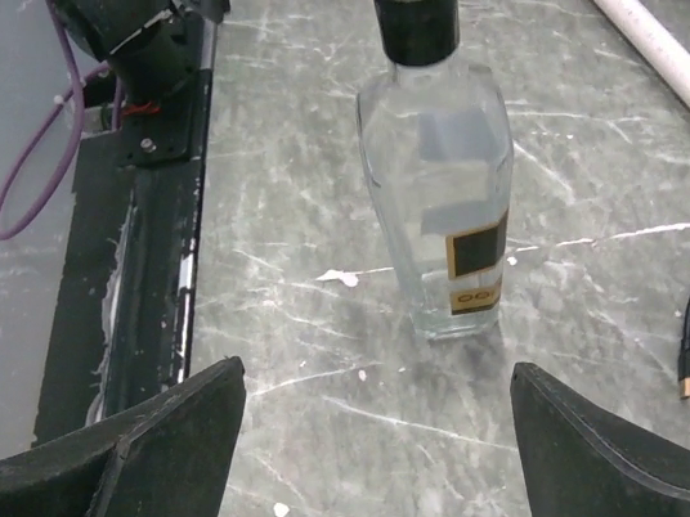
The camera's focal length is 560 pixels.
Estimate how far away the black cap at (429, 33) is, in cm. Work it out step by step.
Actual size ≈ 2.8 cm
Endpoints: (381, 33), (458, 33)
Size in the image = 458 − 381 = 77 px
Depth = focal length × actual size / size in the image = 560 × 2.8 / 77 = 20.4 cm
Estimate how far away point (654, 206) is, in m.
0.429
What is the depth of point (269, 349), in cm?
42.6
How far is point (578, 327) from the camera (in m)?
0.398
